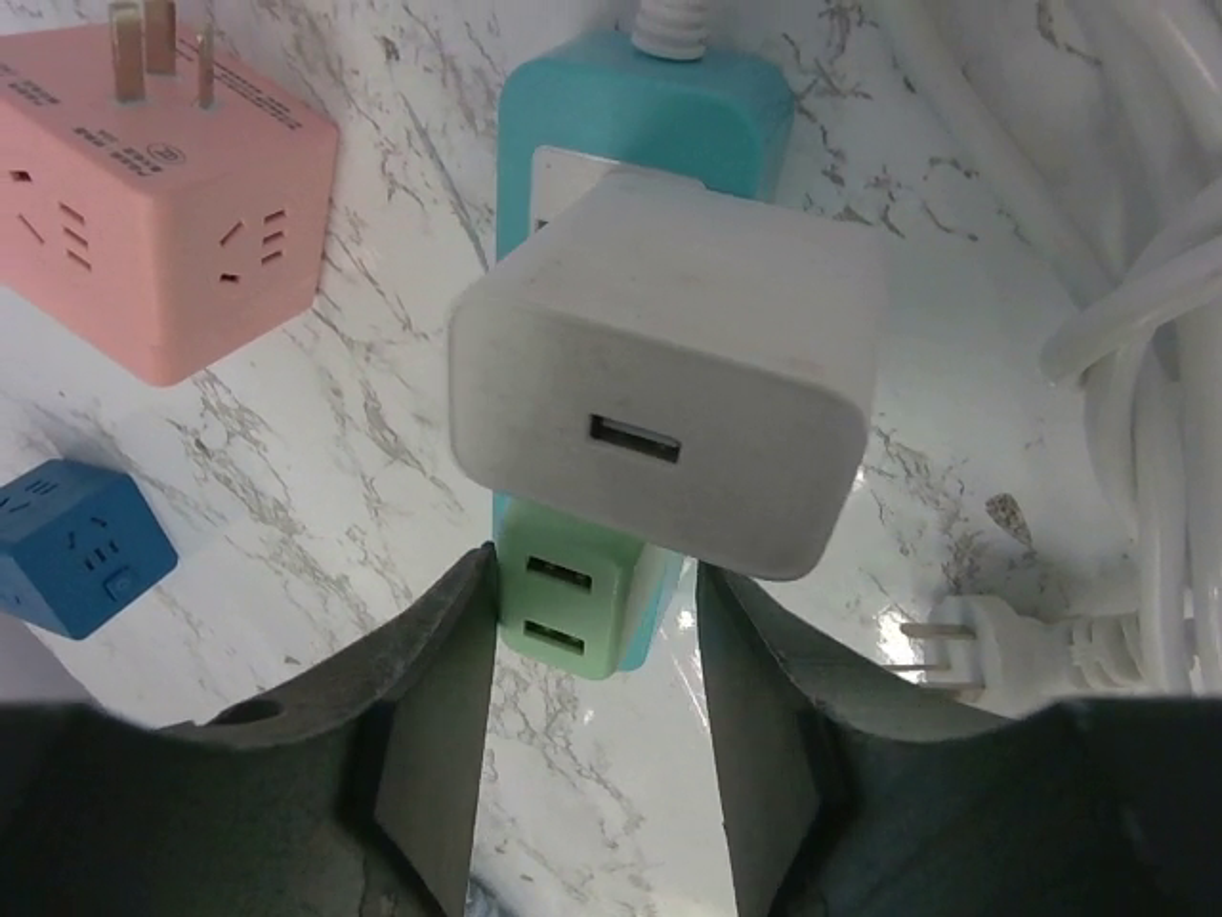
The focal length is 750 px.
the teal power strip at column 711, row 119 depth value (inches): 4.4
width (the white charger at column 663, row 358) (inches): 1.9
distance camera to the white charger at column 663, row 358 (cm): 8.1
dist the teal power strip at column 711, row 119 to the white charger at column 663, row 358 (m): 0.052
